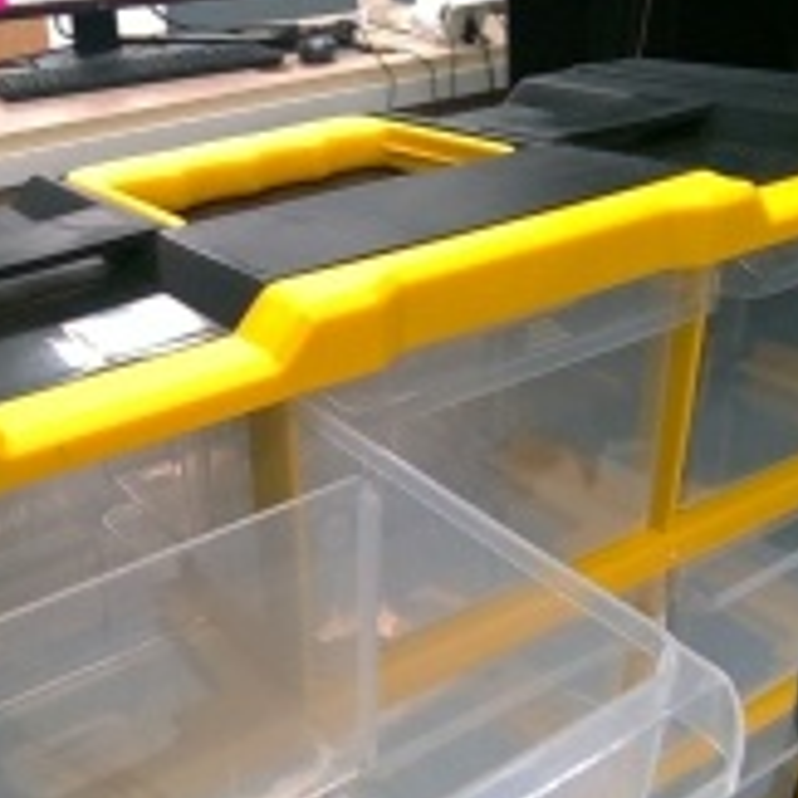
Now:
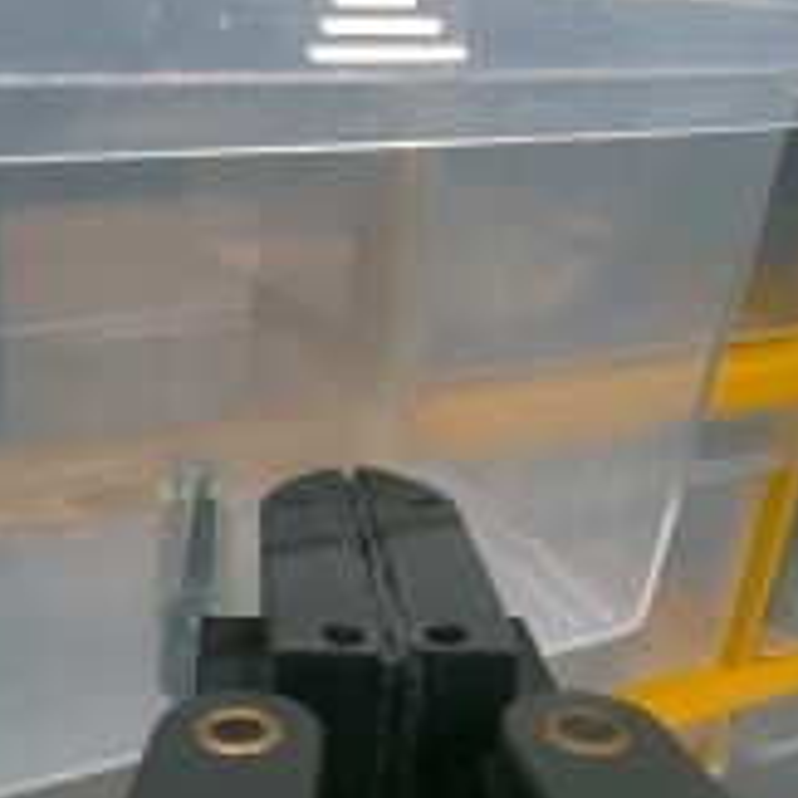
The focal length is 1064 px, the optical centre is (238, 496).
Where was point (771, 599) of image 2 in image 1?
hidden
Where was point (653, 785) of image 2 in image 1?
on the gripper
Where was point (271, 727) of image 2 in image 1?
out of view
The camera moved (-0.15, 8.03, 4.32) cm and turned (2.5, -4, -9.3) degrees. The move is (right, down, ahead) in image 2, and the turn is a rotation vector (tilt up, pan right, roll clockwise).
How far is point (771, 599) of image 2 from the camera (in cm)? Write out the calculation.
Match in image 1: hidden, so can't triangulate
Depth by eye ≈ 28.5 cm
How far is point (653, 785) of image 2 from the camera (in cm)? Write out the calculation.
Match in image 1: it moves with the camera, so can't triangulate
Depth by eye ≈ 6.9 cm
